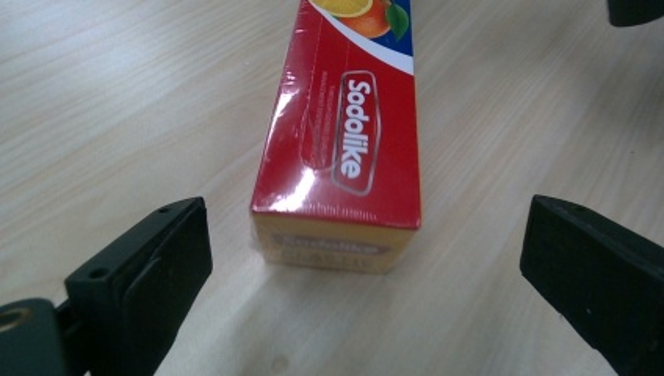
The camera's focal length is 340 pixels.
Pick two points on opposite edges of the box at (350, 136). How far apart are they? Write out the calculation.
True size ≈ 5.1 cm
Edges: (268, 136), (415, 136)
Apparent size = 415 - 268 = 147 px
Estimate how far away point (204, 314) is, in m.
0.133
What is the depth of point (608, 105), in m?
0.210
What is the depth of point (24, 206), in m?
0.149
